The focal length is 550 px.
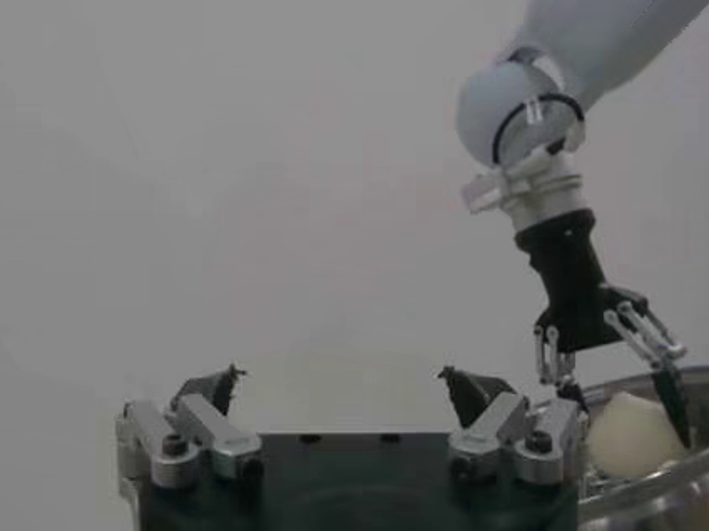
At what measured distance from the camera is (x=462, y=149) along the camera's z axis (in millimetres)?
818

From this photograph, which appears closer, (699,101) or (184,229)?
(184,229)

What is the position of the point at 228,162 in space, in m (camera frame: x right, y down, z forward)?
(-0.171, -0.138, 0.728)

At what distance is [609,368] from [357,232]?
1.338ft

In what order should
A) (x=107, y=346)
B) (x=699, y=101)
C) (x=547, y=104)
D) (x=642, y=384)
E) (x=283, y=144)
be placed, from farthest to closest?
(x=699, y=101), (x=283, y=144), (x=107, y=346), (x=642, y=384), (x=547, y=104)

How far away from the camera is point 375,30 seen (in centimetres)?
81.4

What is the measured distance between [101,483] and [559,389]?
51.9 cm

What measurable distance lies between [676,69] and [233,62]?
74.1cm

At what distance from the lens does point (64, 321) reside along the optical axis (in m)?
0.647

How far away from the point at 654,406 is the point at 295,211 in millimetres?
467

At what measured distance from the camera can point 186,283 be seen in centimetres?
69.0

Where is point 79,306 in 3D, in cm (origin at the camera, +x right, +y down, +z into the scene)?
(-34.0, 5.1, 65.4)

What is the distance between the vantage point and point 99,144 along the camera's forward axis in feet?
2.261

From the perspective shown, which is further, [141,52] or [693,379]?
[141,52]

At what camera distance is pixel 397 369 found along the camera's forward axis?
734 mm

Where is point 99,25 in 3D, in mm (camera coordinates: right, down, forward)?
(-348, -327, 713)

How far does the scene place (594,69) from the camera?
0.425 m

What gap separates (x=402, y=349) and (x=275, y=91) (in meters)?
0.397

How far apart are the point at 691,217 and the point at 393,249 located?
50.5cm

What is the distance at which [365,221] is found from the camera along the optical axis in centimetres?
76.2

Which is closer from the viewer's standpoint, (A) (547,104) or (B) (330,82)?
(A) (547,104)

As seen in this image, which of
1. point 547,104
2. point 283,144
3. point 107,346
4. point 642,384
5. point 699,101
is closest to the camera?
point 547,104

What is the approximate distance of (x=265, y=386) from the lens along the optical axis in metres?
0.691
